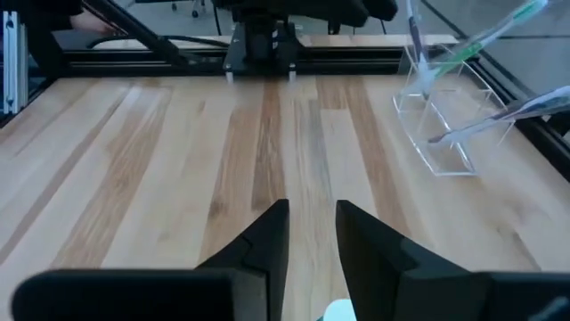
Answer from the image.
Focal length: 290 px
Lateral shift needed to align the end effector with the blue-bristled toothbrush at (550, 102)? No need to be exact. right by 216 mm
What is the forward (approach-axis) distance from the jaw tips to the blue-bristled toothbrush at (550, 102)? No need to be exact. 152 mm
